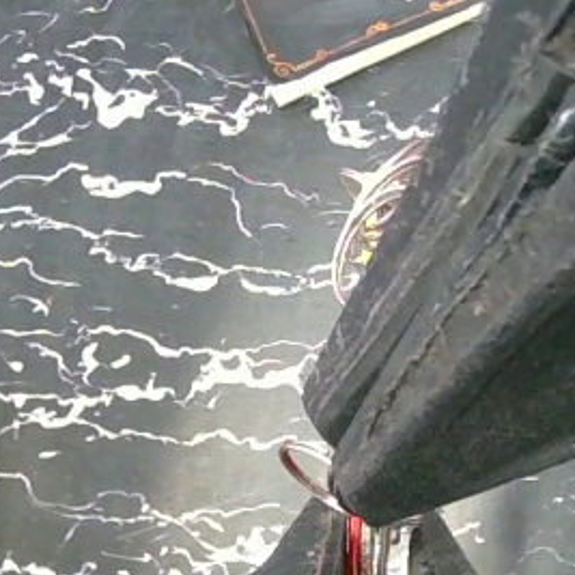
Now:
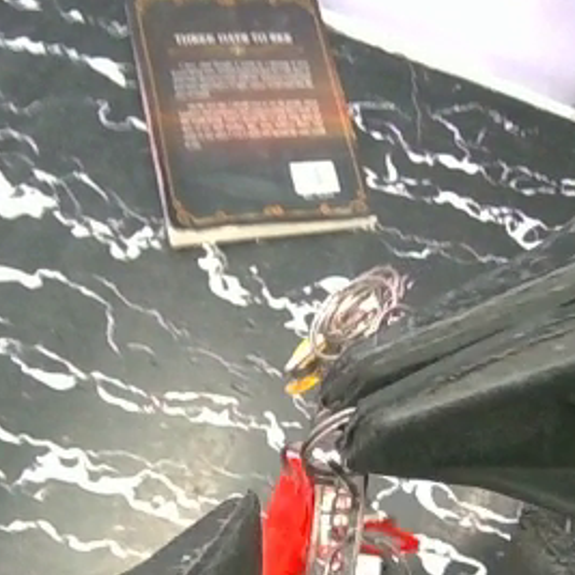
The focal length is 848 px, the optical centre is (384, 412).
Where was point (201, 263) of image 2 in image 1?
[314, 115]
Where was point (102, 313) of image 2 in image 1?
[227, 200]
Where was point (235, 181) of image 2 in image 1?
[329, 8]
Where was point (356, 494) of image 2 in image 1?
moved
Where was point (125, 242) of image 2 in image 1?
[233, 116]
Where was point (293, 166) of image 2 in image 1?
out of view
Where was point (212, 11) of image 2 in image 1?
out of view
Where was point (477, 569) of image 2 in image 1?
out of view
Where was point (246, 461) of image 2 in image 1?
hidden
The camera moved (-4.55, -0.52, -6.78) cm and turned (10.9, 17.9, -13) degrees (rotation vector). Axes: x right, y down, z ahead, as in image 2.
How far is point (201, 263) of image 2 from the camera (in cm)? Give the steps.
In image 1: (314, 115)
Lens distortion: small
Corrected for the turn = (314, 115) rotated by (-10.9, -17.9, 13) degrees = (97, 235)
Parallax in x = 97 − 201 = -104 px
Pixels from centre = 97 − 384 = -287 px
Depth = (focal length × move right − pixels from centre × move ahead) / parallax = (848 × (-4.55) − (-287) × (-6.78)) / (-104) = (-3858.4 − 1945.86) / (-104) = -5804.26 / (-104) = 55.8 cm
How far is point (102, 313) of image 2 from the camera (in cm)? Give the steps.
In image 1: (227, 200)
Lens distortion: small
Corrected for the turn = (227, 200) rotated by (-10.9, -17.9, 13) degrees = (-22, 289)
Parallax in x = -22 − 102 = -124 px
Pixels from centre = -22 − 384 = -406 px
Depth = (focal length × move right − pixels from centre × move ahead) / parallax = (848 × (-4.55) − (-406) × (-6.78)) / (-124) = (-3858.4 − 2752.68) / (-124) = -6611.08 / (-124) = 53.3 cm
